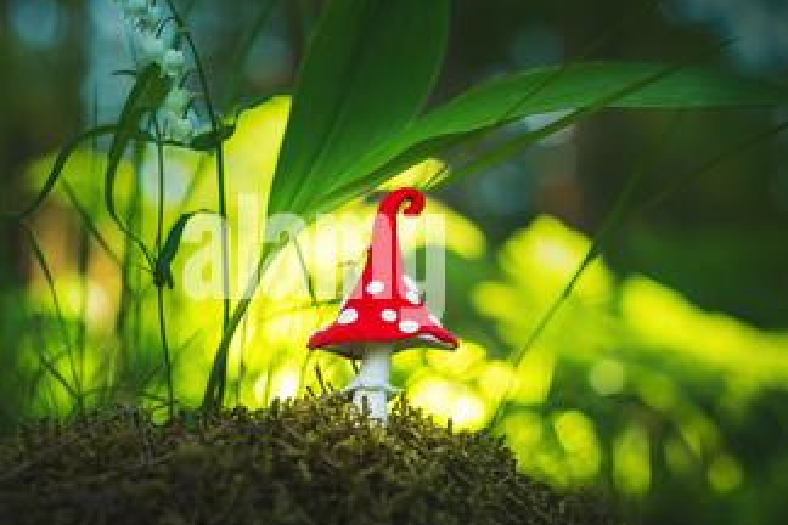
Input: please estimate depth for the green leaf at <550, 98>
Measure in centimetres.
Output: Around 58.1 cm
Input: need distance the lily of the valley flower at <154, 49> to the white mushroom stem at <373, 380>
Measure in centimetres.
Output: Around 14.2 cm
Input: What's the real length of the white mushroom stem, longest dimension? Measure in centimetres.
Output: Around 2.7 cm
